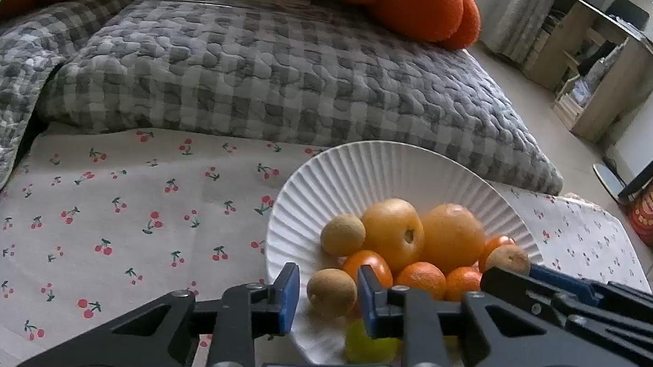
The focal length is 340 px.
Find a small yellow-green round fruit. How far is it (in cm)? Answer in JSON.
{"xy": [342, 237], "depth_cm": 20.2}
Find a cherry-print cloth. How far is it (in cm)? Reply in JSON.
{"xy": [99, 224], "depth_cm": 20.6}
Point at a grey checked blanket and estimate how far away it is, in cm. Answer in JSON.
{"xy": [241, 72], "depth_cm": 27.4}
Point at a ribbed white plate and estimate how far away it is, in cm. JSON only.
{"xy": [355, 175], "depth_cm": 25.5}
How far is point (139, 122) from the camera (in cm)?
26.6
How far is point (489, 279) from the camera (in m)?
0.164
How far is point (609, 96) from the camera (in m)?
1.347
